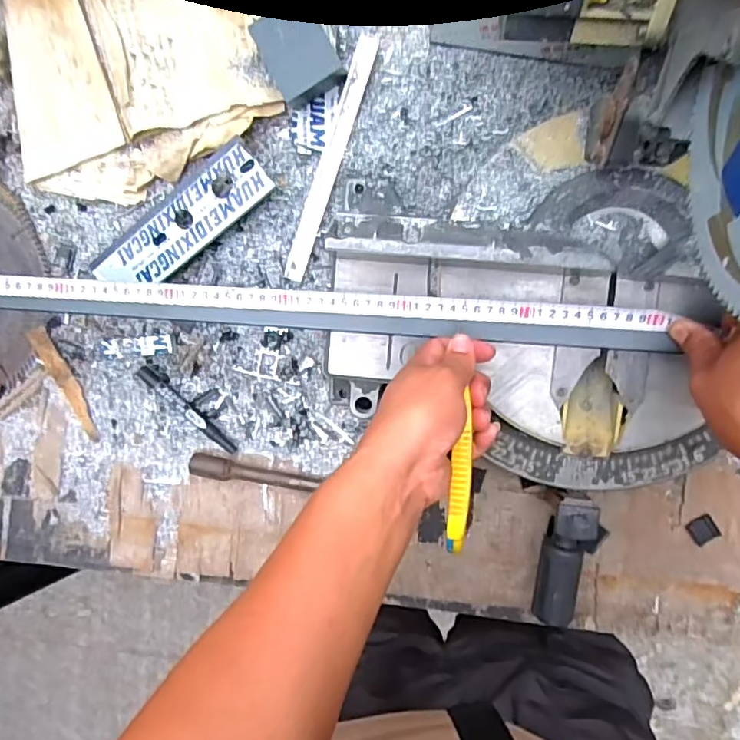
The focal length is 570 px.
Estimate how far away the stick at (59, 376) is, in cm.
62.4
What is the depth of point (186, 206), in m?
0.560
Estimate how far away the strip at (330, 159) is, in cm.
55.4
